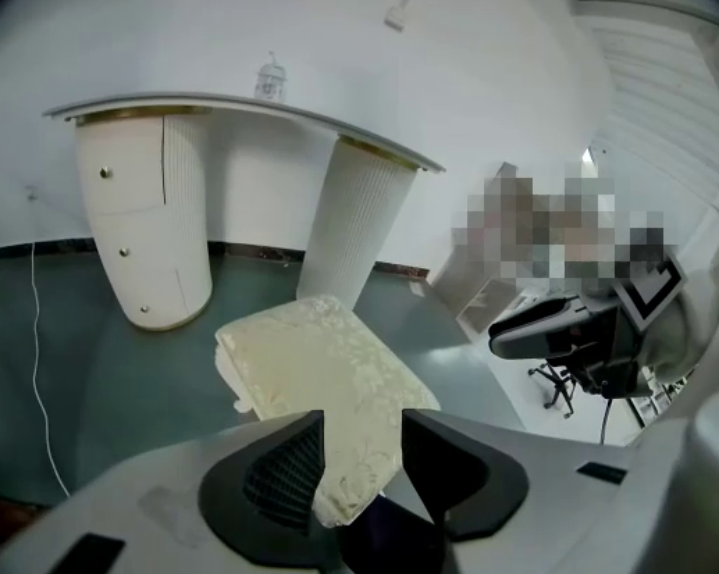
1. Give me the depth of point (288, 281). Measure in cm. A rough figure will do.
106 centimetres.
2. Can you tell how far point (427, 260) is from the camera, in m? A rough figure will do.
1.52 metres.
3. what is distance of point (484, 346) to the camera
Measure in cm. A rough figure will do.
165 centimetres.
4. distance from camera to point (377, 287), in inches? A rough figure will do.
51 inches.
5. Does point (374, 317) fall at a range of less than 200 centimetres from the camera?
Yep.
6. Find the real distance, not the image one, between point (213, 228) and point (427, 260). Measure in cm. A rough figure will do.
136 centimetres.
